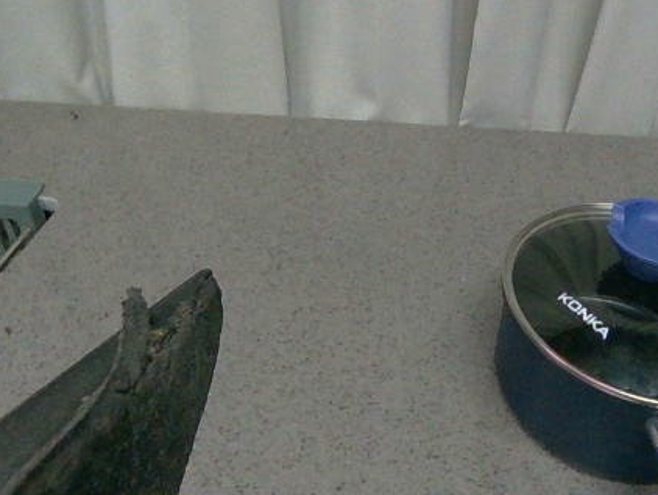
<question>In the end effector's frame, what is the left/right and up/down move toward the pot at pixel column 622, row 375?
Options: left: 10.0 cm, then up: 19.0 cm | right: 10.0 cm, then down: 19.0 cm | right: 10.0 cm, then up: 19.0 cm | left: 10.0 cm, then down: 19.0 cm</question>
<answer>right: 10.0 cm, then down: 19.0 cm</answer>
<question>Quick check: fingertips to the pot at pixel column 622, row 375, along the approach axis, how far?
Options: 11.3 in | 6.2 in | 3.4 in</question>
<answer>6.2 in</answer>
